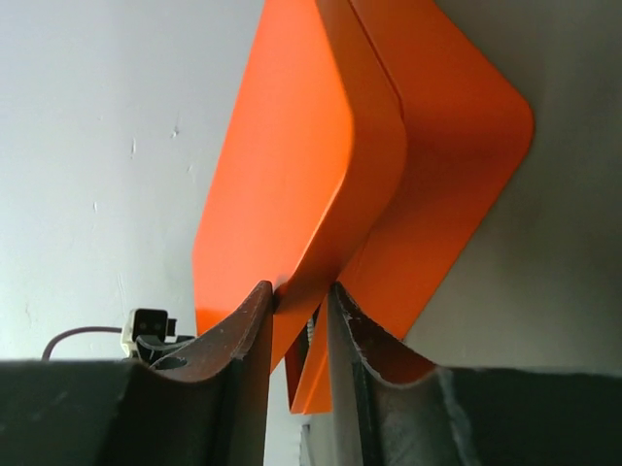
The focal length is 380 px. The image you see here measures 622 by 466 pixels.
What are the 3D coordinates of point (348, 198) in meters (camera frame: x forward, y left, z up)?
(0.108, -0.011, 0.011)

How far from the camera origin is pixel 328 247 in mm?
123

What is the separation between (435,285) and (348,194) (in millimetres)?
112

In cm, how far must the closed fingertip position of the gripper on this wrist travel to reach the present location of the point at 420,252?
5.6

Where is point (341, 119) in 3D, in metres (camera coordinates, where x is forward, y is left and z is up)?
(0.107, -0.009, 0.033)

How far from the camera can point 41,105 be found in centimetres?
48.6

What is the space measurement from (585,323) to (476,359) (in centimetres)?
6.2

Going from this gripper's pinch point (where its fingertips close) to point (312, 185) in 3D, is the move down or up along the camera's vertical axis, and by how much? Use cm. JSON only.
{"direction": "up", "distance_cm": 3.6}

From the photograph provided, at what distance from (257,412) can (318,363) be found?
175mm

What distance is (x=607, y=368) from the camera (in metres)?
0.106

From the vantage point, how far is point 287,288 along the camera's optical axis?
13.6 centimetres

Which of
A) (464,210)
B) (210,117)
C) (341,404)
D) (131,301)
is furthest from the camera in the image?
(131,301)

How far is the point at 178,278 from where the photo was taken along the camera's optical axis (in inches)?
23.15

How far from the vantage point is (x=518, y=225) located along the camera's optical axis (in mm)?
141

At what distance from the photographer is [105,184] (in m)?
0.529

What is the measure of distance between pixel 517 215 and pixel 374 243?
0.054 meters

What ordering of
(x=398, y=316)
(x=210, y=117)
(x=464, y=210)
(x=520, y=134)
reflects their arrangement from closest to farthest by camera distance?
(x=520, y=134)
(x=464, y=210)
(x=398, y=316)
(x=210, y=117)

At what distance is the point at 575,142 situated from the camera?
115mm

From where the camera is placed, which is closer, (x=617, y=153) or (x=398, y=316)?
(x=617, y=153)

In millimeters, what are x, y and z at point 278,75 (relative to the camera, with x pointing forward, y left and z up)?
(175, 15, 74)

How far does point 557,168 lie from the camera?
123 millimetres

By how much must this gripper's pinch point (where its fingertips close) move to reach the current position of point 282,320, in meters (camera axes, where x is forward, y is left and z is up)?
(0.002, 0.008, -0.013)

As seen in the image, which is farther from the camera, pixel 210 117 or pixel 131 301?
pixel 131 301

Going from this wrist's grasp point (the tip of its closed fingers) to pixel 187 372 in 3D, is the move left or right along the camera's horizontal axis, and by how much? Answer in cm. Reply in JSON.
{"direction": "left", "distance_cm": 1.8}

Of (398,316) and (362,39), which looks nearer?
(362,39)

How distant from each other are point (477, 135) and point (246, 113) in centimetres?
14.7

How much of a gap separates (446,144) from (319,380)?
0.211 metres
